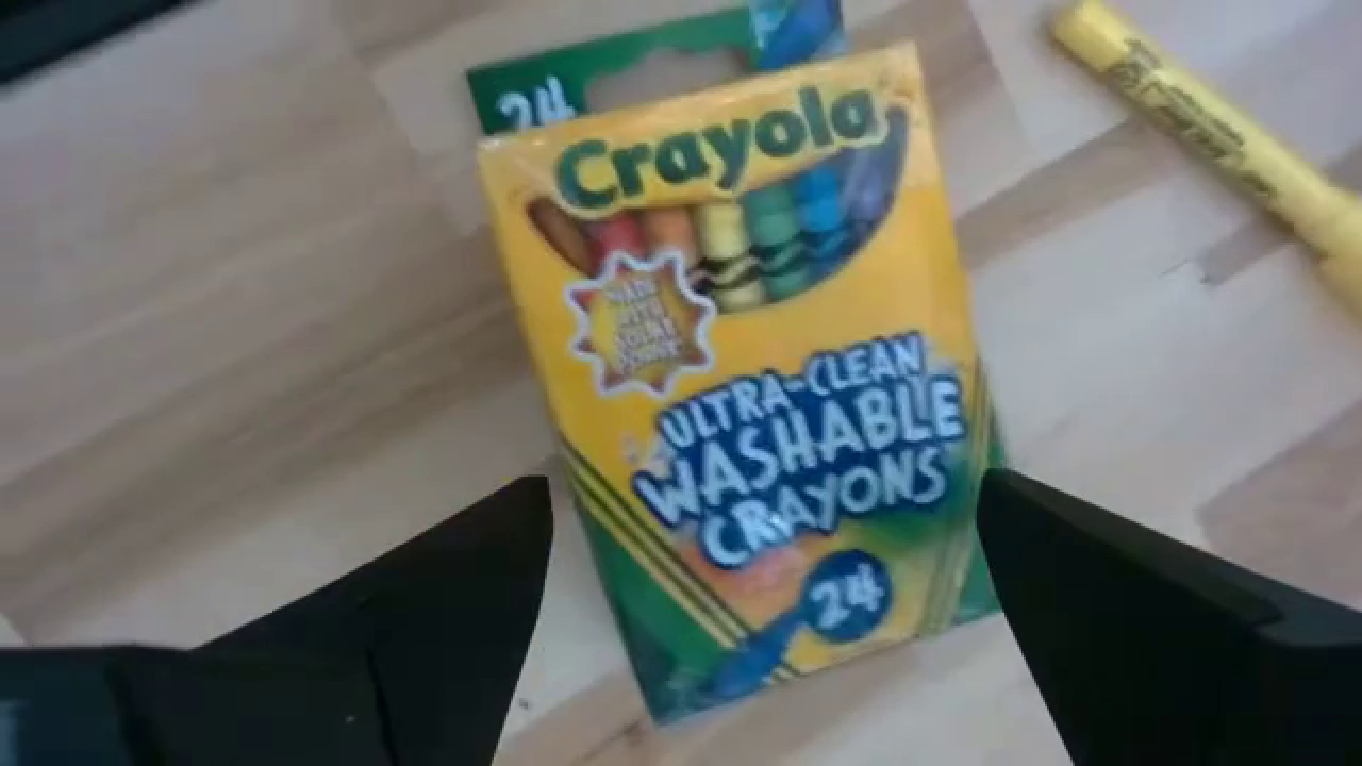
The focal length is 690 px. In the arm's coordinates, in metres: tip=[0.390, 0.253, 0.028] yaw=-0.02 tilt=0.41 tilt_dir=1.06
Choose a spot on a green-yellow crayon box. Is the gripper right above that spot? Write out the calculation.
Green-yellow crayon box: at (733, 364)
Where the gripper would land: (749, 503)
Error right in the image: about -0.004 m
Error up in the image: about 0.022 m
Image right, in the arm's axes = (cos(yaw), sin(yaw)) = (cos(-0.02), sin(-0.02)) = (1.000, -0.020)
Image up, in the arm's axes = (-sin(yaw), cos(yaw)) = (0.020, 1.000)
Move = error right * image right + error up * image up = -0.004 * (1.000, -0.020) + 0.022 * (0.020, 1.000) = (-0.004, 0.022) m
Goal = tip + move = (0.390, 0.253) + (-0.004, 0.022) = (0.386, 0.275) m
Length of the move = sqrt((-0.004)^2 + 0.022^2) = 0.022 m
Lined up (within 0.02 m)? 0.022 >= 0.02, so no
